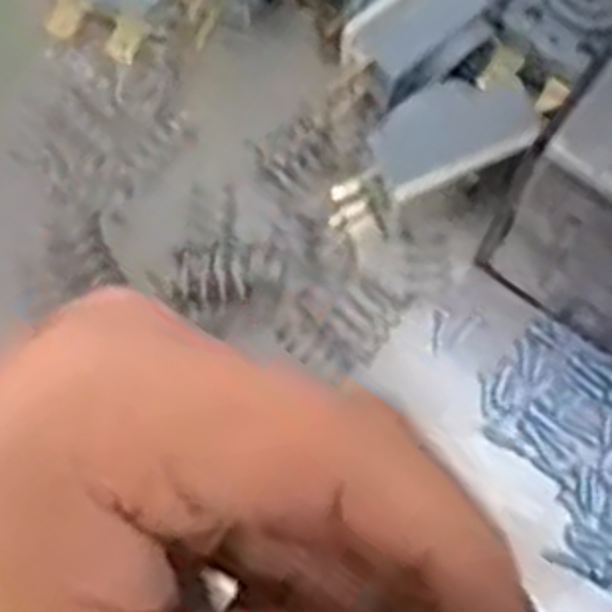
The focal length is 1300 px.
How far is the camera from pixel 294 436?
0.598 feet

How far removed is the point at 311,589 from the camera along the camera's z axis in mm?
217

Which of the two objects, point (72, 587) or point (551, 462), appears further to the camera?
point (551, 462)

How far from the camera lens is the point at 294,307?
0.28 meters

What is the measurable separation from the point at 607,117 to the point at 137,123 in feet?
0.39

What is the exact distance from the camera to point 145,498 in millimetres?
184

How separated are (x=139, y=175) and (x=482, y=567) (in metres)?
0.14

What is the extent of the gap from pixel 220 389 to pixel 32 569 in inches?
1.43

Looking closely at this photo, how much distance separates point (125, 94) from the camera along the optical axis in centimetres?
29.4

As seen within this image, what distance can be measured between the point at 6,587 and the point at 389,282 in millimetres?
125

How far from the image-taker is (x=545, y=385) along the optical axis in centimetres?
28.3

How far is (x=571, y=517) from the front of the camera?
0.912 ft

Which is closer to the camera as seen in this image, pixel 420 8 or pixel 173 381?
pixel 173 381

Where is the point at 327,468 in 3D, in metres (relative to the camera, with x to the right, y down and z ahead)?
(0.003, 0.022, 0.182)

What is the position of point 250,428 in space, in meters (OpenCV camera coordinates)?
(-0.008, 0.017, 0.182)

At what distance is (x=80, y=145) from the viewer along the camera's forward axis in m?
0.29

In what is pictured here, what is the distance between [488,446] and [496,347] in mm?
22

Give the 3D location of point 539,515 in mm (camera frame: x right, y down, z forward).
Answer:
(50, 45, 280)

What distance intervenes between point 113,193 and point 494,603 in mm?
142

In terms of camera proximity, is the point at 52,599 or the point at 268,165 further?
the point at 268,165

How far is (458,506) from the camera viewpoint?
0.18m
